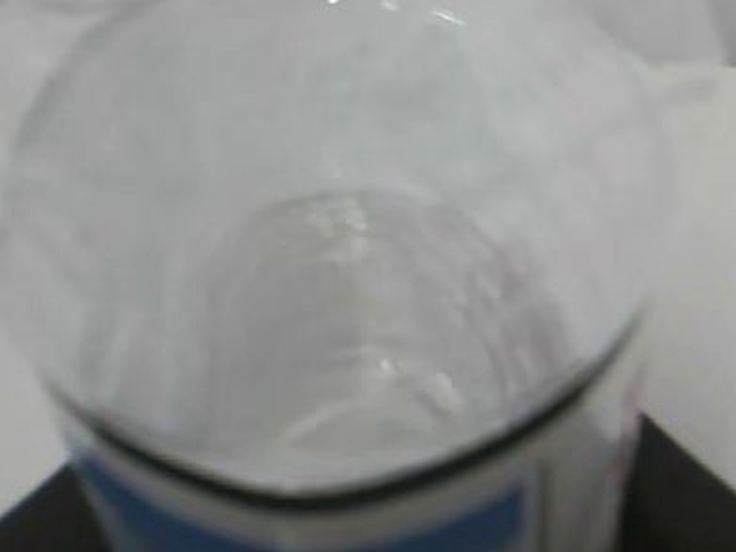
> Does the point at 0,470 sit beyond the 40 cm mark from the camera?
No
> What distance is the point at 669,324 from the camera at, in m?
0.252 m
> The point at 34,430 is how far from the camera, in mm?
261 mm
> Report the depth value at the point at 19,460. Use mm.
254 mm
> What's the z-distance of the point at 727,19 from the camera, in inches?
13.2 in
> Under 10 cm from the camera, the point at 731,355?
No
